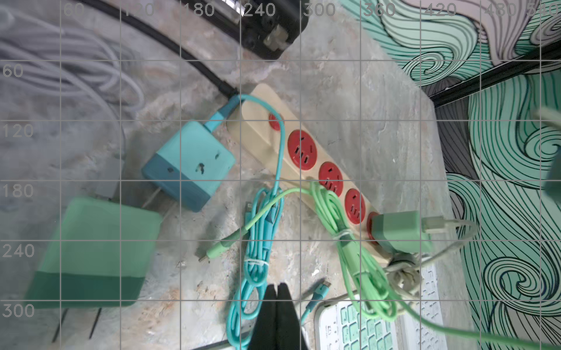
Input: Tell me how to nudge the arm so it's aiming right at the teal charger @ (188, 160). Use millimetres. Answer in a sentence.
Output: The horizontal and vertical correction to target the teal charger @ (188, 160) is 58 mm to the left and 40 mm up.
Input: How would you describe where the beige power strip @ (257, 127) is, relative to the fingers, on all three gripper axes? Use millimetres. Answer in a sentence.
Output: The hand-frame displacement from the fingertips to the beige power strip @ (257, 127) is 16 mm to the left, 49 mm up and 105 mm forward.
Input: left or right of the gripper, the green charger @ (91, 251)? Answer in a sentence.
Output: The side of the gripper that the green charger @ (91, 251) is on is the left.
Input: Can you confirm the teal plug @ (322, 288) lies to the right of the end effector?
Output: yes
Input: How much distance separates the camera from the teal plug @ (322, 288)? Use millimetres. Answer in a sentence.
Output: The camera sees the teal plug @ (322, 288) at a depth of 202 mm.
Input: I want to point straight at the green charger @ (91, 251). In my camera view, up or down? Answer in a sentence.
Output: In my own camera frame, to point at the green charger @ (91, 251) I have to go up.
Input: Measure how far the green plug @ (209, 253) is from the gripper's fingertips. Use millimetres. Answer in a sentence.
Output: From the end effector fingertips to the green plug @ (209, 253) it is 69 mm.
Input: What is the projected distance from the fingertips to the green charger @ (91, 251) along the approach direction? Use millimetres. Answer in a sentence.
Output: In the gripper's forward direction, the gap from the tips to the green charger @ (91, 251) measures 8 mm.
